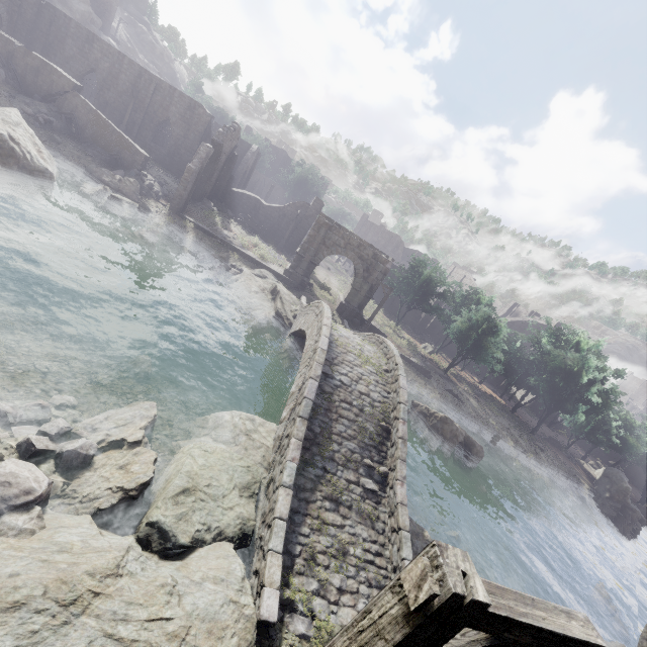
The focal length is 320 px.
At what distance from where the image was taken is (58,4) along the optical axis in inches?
1750

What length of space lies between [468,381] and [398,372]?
1221 inches

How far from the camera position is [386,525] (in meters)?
9.64

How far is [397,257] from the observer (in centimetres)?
7638

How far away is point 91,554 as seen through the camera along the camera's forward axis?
5324mm

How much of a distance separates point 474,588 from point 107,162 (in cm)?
3200

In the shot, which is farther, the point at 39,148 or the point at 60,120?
the point at 60,120

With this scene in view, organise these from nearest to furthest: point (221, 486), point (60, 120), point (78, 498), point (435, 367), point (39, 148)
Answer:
point (78, 498) < point (221, 486) < point (39, 148) < point (60, 120) < point (435, 367)

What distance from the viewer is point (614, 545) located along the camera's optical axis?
1145 inches

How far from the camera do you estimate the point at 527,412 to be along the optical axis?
50.1 meters

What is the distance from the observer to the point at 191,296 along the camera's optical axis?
64.4 feet

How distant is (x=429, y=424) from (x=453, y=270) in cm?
5137

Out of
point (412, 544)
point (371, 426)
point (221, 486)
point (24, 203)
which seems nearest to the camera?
point (221, 486)

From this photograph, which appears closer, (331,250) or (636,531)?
(331,250)

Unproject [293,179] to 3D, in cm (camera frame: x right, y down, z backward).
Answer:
(-556, -2687, -6034)

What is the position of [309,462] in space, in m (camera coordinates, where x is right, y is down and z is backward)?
(-0.41, 4.18, -9.73)

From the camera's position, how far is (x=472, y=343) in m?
33.6

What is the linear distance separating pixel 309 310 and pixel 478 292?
1172 inches

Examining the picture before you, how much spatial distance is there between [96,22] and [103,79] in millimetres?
31669

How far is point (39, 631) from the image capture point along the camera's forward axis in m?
4.29

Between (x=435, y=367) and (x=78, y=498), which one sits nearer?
(x=78, y=498)

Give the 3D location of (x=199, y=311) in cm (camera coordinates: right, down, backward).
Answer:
(-717, -67, -1872)

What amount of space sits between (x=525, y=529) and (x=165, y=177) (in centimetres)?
3955
